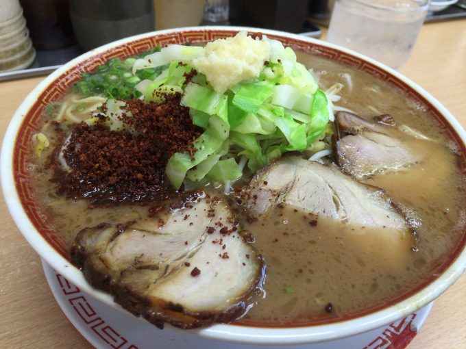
distance from camera to the chashu pork at (174, 264)	8.7in
lens-to-red chili powder distance	9.9in
depth of the shredded cabbage	10.0in
lens-to-spot at pixel (218, 53) distance	10.0in
viewer distance to the spot at pixel (364, 285)	8.7in
camera depth of the spot at pixel (184, 78)	10.4in
